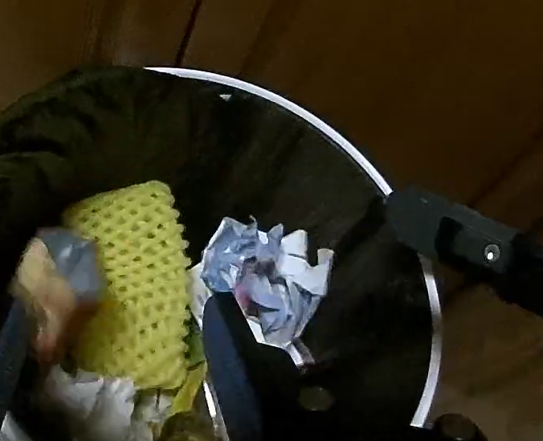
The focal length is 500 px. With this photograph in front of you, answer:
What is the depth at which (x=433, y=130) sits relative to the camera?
19.35 inches

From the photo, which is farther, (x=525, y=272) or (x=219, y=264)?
(x=219, y=264)

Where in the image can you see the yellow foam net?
(133, 271)

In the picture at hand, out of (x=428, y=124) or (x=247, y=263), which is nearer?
(x=247, y=263)

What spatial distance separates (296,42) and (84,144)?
0.30 metres

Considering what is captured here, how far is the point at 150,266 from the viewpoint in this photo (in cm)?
23.5

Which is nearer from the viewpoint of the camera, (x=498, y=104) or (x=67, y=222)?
(x=67, y=222)

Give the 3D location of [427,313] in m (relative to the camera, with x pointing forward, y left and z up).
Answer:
(0.212, -0.072, -0.041)

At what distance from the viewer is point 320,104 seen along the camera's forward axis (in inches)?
19.65

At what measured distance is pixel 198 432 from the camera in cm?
21.1

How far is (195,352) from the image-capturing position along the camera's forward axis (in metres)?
0.23

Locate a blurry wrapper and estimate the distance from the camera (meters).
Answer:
(57, 286), 0.177 meters

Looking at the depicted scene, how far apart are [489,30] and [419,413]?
352mm

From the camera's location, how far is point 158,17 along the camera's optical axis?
454 millimetres

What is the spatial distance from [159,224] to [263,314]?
75mm

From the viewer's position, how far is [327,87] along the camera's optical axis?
1.585ft

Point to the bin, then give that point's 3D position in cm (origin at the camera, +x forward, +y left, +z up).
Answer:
(368, 242), at (24.9, -5.0, -1.1)

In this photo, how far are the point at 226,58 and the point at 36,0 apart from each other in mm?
221

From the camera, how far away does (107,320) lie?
217mm

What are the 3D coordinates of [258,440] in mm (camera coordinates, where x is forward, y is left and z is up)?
(78, 0, -37)
